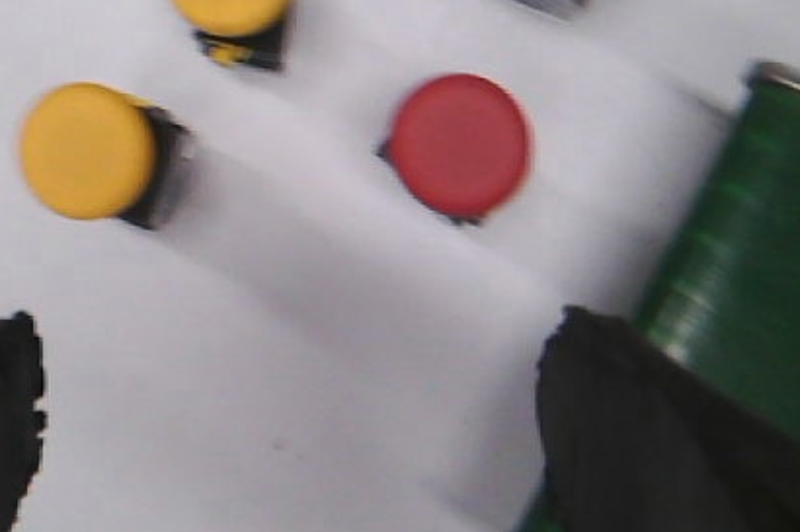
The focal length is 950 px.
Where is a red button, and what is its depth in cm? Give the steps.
Pixel: (459, 145)
Opposite edges: (410, 94), (510, 193)
Size in pixels = √((510 − 410)² + (193 − 94)²) = 141 px
True size ≈ 3.8 cm
Distance from the camera = focal length × true size / size in pixels = 950 × 3.8 / 141 = 25.6 cm
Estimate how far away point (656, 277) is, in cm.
26.5
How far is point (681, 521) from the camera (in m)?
0.089
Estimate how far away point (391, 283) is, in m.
0.330
